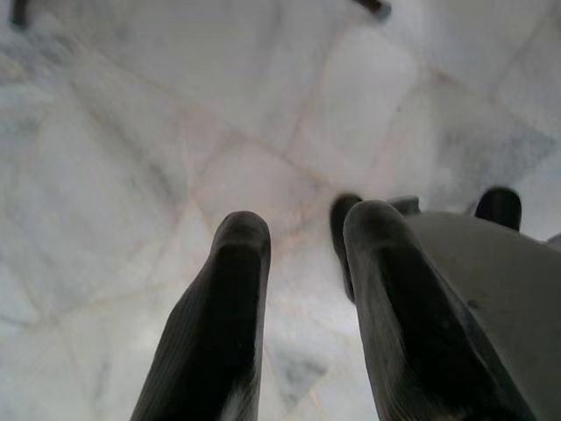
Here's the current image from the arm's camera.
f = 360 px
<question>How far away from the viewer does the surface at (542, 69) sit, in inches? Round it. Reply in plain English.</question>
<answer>The surface at (542, 69) sits about 23 inches away.</answer>
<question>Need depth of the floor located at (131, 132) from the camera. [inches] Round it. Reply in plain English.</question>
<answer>The camera is 25 inches from the floor located at (131, 132).</answer>
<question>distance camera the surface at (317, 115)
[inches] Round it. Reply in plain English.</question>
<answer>24 inches.</answer>
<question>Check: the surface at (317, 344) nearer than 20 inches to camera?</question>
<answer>nope</answer>
